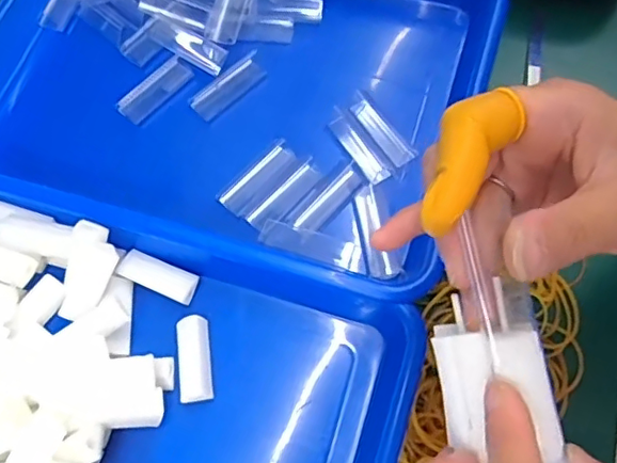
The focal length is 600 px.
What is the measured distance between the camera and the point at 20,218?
13.97 inches

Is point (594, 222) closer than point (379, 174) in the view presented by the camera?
Yes

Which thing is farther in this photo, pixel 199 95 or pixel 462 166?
pixel 199 95

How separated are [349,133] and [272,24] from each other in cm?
10.6

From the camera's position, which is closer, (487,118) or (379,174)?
(487,118)

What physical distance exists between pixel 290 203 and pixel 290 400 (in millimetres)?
118

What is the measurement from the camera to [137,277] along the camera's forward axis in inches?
13.83

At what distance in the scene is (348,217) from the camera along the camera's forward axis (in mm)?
370

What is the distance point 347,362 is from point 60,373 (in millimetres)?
154

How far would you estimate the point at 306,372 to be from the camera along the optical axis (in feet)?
1.13

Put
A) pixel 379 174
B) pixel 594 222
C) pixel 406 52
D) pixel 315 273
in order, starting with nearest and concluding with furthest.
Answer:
pixel 594 222
pixel 315 273
pixel 379 174
pixel 406 52

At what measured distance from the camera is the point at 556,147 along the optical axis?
217 mm

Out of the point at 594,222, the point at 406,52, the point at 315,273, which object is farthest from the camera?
the point at 406,52

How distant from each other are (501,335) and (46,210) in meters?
0.28

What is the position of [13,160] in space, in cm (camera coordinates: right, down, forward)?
(-19.4, -4.7, 39.4)

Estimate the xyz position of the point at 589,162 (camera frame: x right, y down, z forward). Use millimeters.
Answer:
(102, -25, 217)

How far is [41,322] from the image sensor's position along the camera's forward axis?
1.144 feet

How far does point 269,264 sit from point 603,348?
196 mm

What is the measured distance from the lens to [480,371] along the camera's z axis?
207 mm

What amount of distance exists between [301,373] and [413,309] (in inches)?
2.96

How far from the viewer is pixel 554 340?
0.34 metres

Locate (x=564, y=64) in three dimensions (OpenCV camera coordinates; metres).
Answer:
(0.188, -0.123, 0.439)

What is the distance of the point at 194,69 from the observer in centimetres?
41.2
